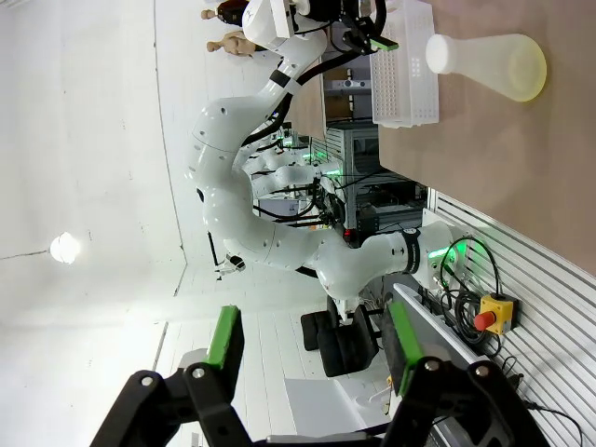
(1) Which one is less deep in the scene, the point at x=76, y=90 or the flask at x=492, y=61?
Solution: It's the flask at x=492, y=61.
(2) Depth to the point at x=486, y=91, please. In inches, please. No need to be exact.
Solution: I'd estimate 19in.
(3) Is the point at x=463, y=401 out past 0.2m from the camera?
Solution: No
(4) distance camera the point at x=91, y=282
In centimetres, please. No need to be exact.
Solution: The depth is 449cm.
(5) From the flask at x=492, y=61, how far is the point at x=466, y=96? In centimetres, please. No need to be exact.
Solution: The distance is about 23cm.
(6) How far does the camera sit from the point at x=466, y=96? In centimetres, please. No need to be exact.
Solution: 54cm from the camera.
